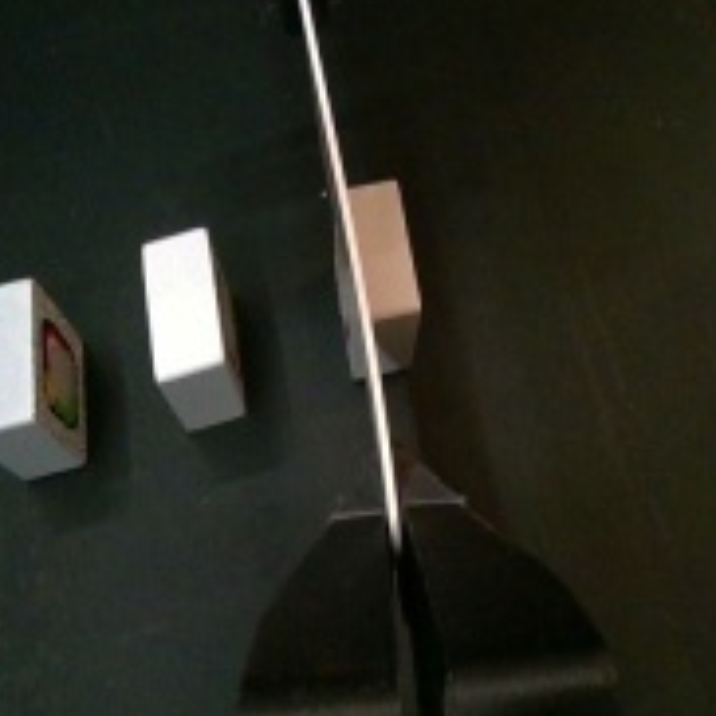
Operator: Pixel (509, 5) or pixel (139, 674): which one is nearer the camera?
Robot: pixel (139, 674)
Operator: Pixel (698, 88) or pixel (13, 655): which one is nearer the camera?
Robot: pixel (13, 655)
Operator: Can you tell how far pixel (698, 367) is from the camera? Use inches. Roughly is fine. Spell it out.
Robot: eight inches
Operator: If you stretched a string from pixel (698, 88) straight to pixel (497, 458), how long would it be? Use inches. Roughly is fine. Spell it out.
Robot: five inches
Operator: Tell me how far it is between pixel (13, 655) and pixel (698, 367). Use inches. Roughly is fine. Spell it out.
Robot: nine inches
Operator: I want to know how far pixel (509, 5) is from pixel (139, 674). Use inches. Roughly is fine. Spell it out.
Robot: nine inches
